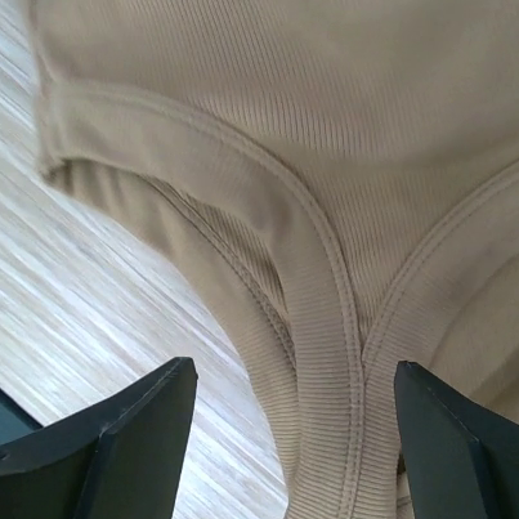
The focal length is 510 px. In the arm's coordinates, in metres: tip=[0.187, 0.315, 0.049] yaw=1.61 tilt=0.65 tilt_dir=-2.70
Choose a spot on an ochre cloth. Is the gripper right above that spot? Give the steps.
Ochre cloth: at (460, 187)
Spot straight below the gripper: (320, 331)
Error right in the image ≈ 0.043 m
Error up in the image ≈ 0.052 m
Image right, in the arm's axes = (cos(yaw), sin(yaw)) = (cos(1.61), sin(1.61)) = (-0.039, 0.999)
Image up, in the arm's axes = (-sin(yaw), cos(yaw)) = (-0.999, -0.039)
Move = error right × image right + error up × image up = 0.043 × (-0.039, 0.999) + 0.052 × (-0.999, -0.039) = (-0.054, 0.041) m
Goal = tip + move = (0.187, 0.315) + (-0.054, 0.041) = (0.133, 0.356) m
Distance to move = √((-0.054)² + 0.041²) = 0.068 m
Lined up (within 0.02 m)? 0.068 ≥ 0.02, so no
